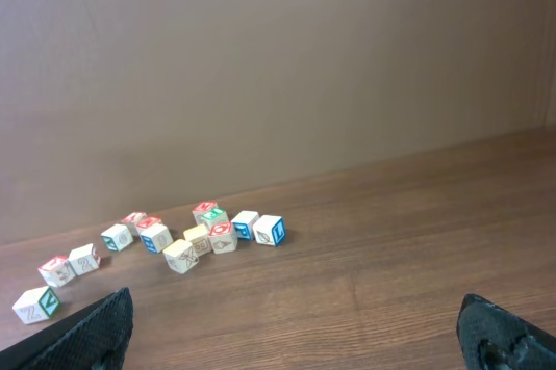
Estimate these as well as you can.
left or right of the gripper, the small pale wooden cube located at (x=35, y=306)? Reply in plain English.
Compared with the jaws, the small pale wooden cube located at (x=35, y=306) is off to the left.
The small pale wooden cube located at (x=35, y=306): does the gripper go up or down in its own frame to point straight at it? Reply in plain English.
In the gripper's own frame, pointing straight at the small pale wooden cube located at (x=35, y=306) requires the gripper to move down.
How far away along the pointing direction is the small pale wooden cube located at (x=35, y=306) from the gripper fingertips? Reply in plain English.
Moving straight along its axis, the tool tip reaches the level of the small pale wooden cube located at (x=35, y=306) after 9 inches.
